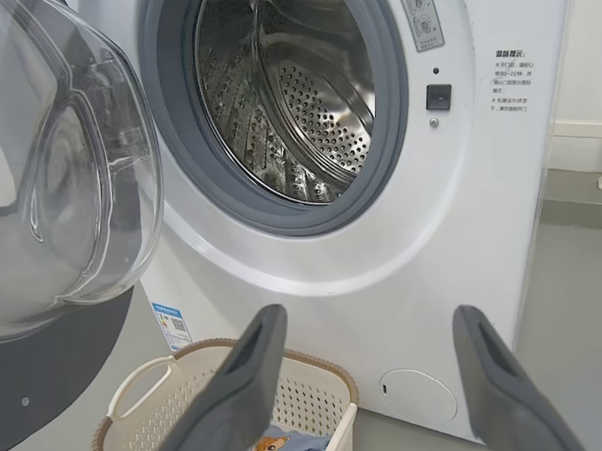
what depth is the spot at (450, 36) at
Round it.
34 centimetres
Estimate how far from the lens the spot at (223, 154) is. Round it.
58 centimetres
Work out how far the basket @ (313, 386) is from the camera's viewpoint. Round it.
56 centimetres
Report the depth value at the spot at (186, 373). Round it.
60 centimetres
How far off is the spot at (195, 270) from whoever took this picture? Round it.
63 centimetres
